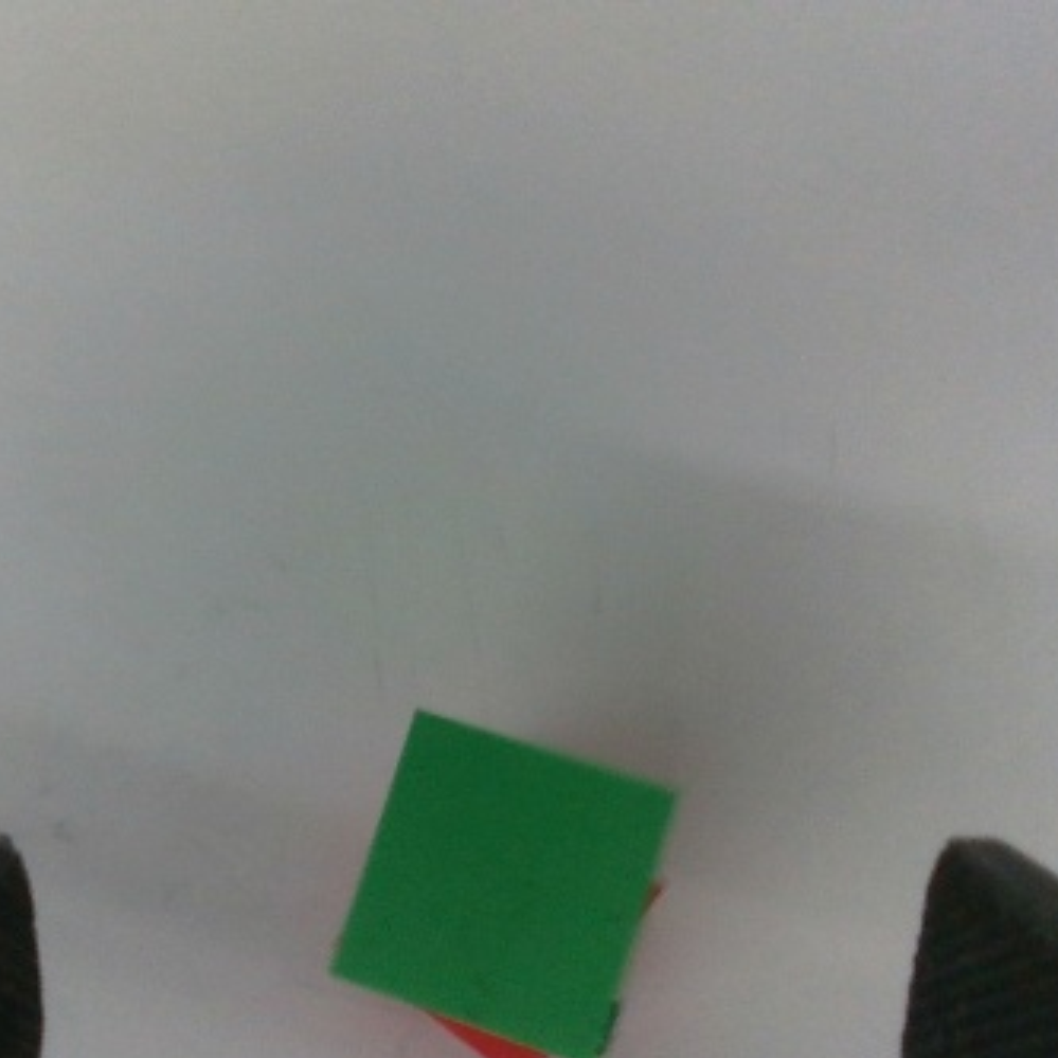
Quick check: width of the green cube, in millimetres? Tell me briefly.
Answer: My estimate is 48 mm.
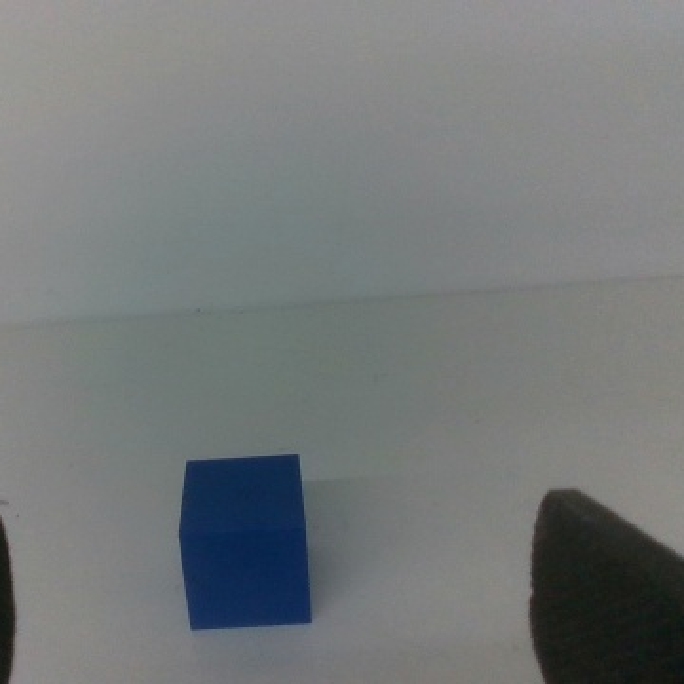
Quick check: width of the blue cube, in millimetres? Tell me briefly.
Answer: My estimate is 48 mm.
